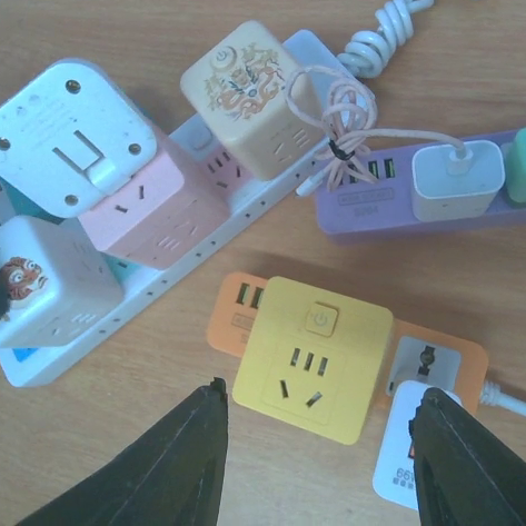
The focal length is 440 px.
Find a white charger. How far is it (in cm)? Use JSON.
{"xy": [394, 475], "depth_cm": 18.0}
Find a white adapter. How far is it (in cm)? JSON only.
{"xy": [68, 139], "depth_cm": 19.6}
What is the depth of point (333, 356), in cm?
18.4
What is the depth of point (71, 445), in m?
0.296
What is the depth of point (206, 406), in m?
0.080
